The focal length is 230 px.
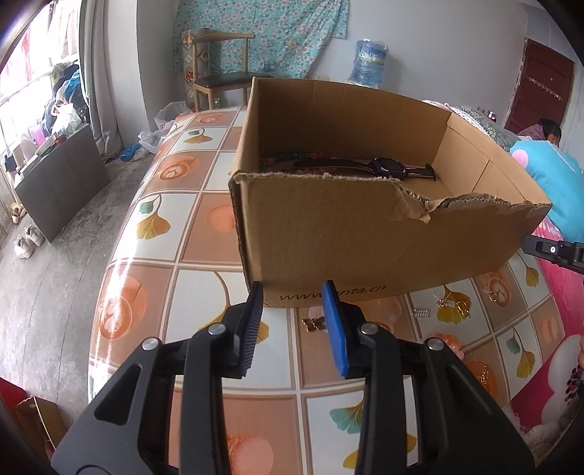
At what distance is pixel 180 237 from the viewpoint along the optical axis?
0.196m

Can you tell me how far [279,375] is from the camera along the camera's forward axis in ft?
0.418

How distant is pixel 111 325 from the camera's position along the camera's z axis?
5.03 inches

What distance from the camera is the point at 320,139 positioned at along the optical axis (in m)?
0.289

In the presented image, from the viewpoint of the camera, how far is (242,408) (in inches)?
4.27

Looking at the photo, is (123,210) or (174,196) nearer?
(174,196)

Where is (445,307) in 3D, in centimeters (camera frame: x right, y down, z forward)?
(14.2, 7.0, 16.6)

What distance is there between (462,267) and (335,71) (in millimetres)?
1971

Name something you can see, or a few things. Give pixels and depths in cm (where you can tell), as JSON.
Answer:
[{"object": "dark watch", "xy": [387, 169], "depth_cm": 28.0}, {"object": "open cardboard box", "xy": [329, 234], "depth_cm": 9.5}, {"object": "floor", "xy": [55, 256]}, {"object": "water bottle", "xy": [369, 62]}, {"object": "wooden chair", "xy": [223, 73]}, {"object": "table", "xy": [190, 227], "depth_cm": 20.6}]

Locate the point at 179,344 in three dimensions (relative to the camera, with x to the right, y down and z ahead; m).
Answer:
(-0.045, 0.044, 0.071)

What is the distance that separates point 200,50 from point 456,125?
1.729 meters

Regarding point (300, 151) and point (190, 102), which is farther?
point (190, 102)

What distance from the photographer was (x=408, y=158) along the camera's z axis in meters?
0.320

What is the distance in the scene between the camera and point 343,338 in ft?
0.250

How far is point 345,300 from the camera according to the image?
0.155 meters

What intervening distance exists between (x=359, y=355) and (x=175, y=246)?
7.21 inches

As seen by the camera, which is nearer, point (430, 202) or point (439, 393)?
point (439, 393)

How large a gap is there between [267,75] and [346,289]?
53.30 inches
